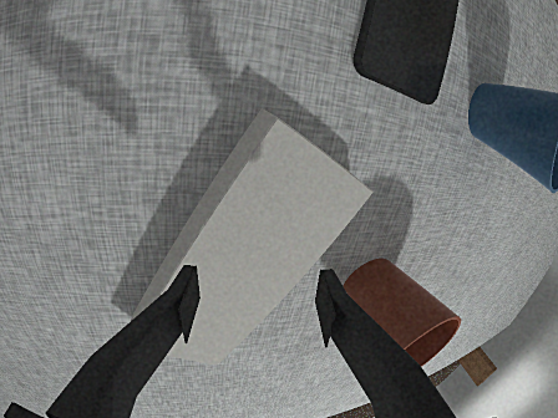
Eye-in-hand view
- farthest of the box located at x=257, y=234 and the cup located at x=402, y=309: The cup.
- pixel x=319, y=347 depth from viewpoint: 29.6 cm.
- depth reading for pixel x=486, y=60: 17.9 cm.
